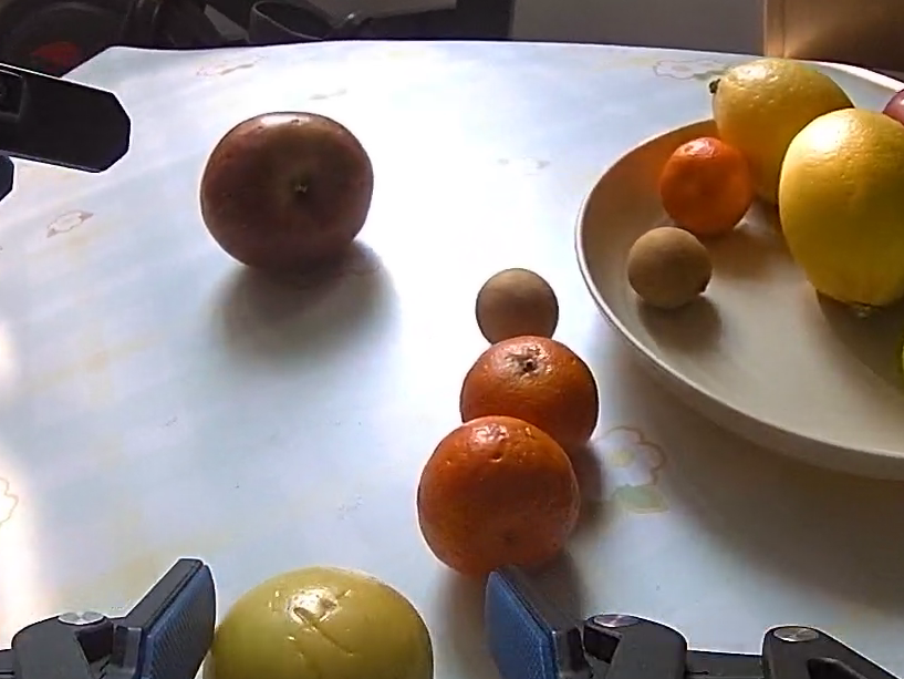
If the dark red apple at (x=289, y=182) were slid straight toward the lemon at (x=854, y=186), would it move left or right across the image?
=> right
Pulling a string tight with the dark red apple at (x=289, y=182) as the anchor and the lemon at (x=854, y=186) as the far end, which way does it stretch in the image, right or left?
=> right
